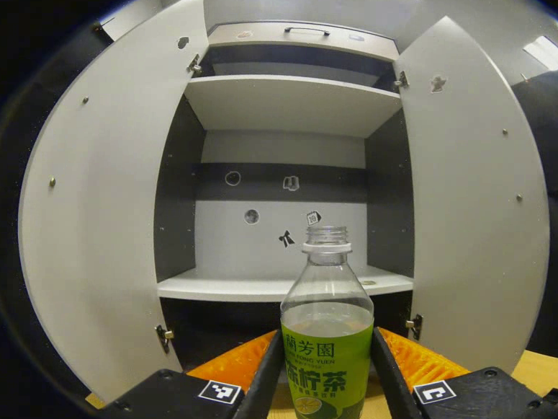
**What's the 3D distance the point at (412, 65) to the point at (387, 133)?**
~21.2 cm

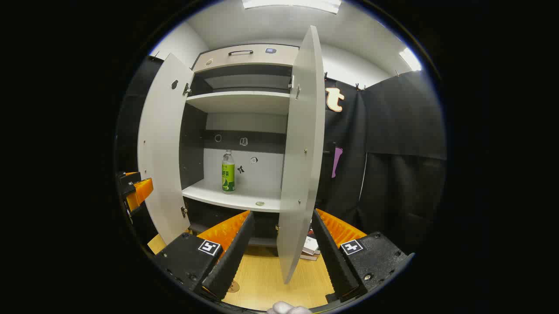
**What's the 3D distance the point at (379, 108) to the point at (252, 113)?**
~108.4 cm

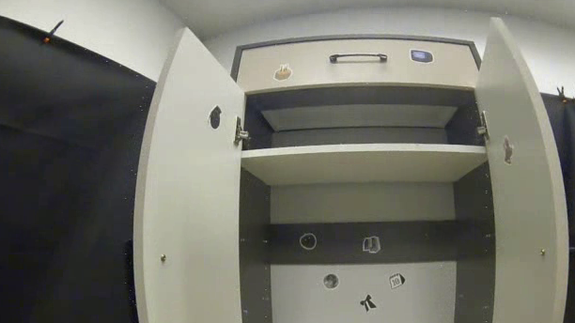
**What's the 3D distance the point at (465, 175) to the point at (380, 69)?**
~32.2 cm

